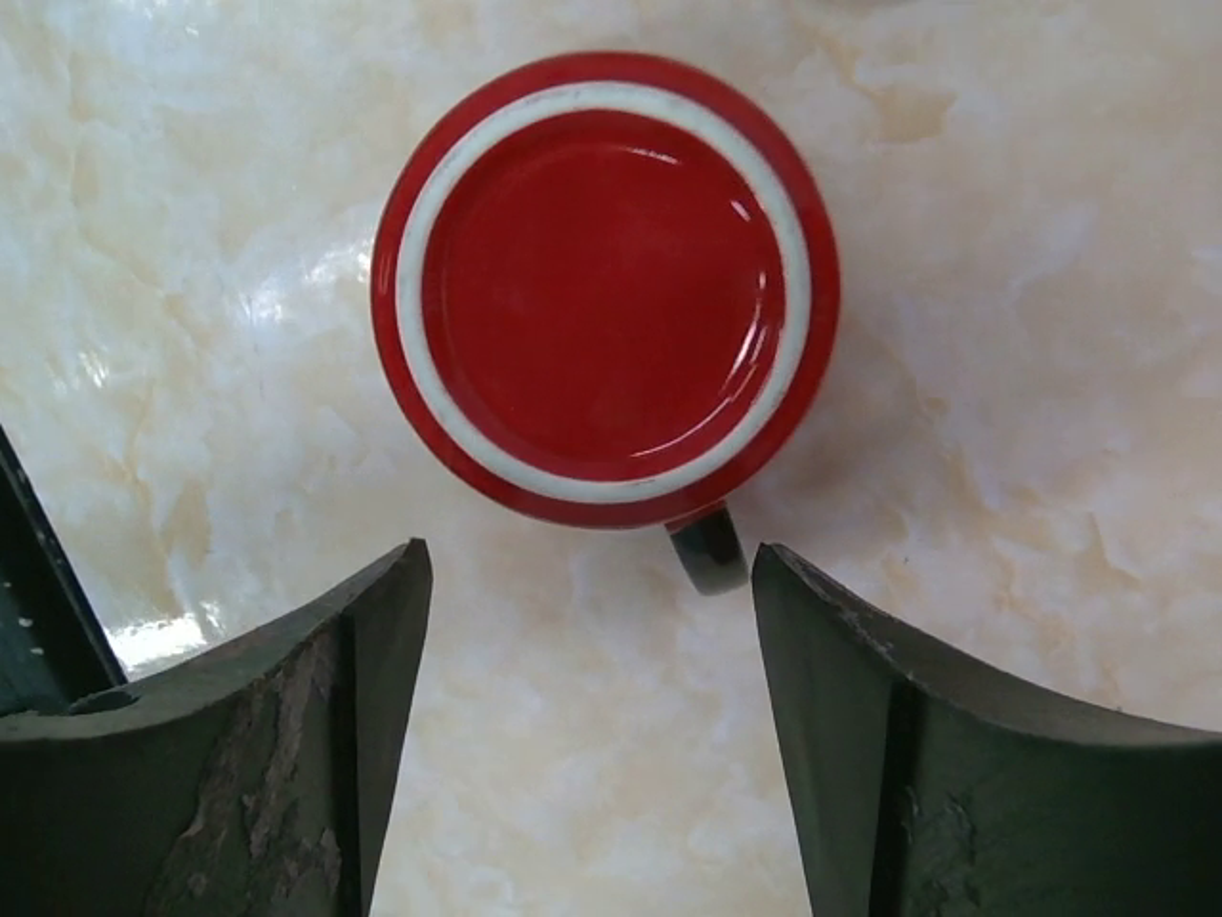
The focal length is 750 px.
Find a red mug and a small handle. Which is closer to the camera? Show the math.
Red mug: pixel (604, 295), depth ~ 12.7 cm
Small handle: pixel (722, 577), depth ~ 21.3 cm
Depths: 12.7 < 21.3
Closer: red mug
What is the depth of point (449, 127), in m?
0.121
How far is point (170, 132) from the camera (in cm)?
20.3
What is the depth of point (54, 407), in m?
0.222
